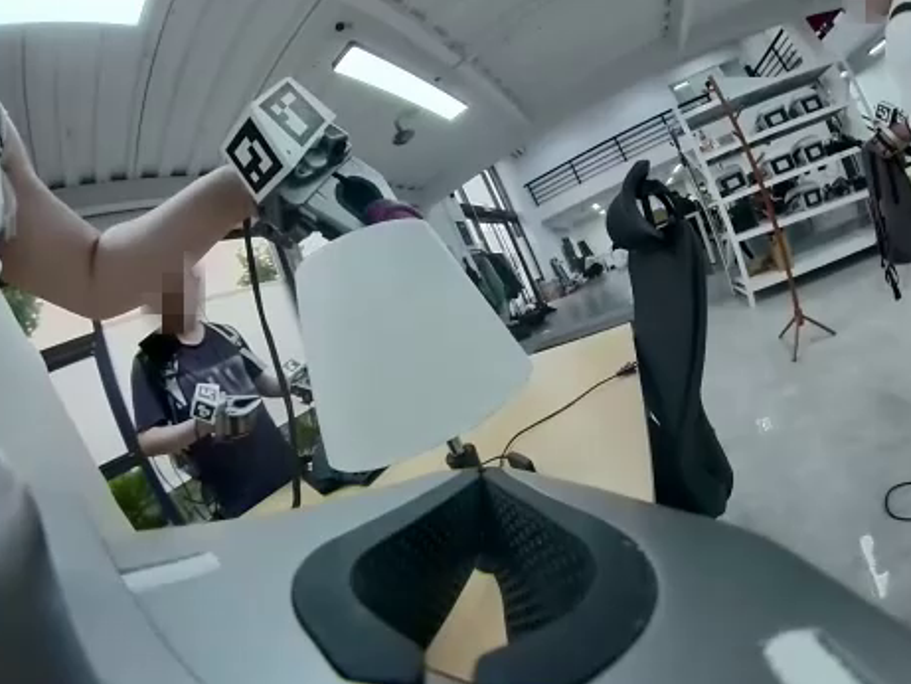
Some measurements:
object width the shade: 0.150 meters
the shade depth (from camera): 0.193 meters
